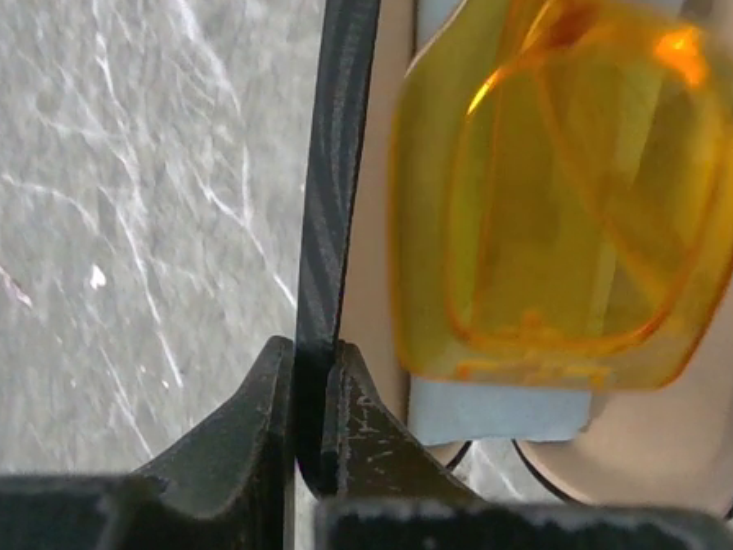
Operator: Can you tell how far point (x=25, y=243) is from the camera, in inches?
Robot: 14.1 inches
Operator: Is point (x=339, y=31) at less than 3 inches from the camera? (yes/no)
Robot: no
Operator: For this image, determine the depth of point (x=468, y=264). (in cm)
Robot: 14.5 centimetres
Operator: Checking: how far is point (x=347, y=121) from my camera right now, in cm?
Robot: 11.6 centimetres
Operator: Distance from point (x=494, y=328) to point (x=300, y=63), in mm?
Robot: 129 millimetres
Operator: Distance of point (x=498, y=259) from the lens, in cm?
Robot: 14.5 centimetres
